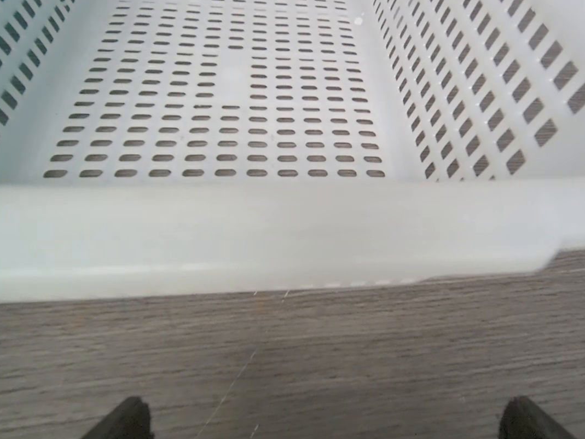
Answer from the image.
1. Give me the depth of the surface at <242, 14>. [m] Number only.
0.268
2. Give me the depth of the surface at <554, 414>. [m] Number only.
0.135
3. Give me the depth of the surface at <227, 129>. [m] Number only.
0.206
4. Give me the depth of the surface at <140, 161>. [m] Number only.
0.193
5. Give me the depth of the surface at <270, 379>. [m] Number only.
0.143
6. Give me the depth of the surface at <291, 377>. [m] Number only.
0.143
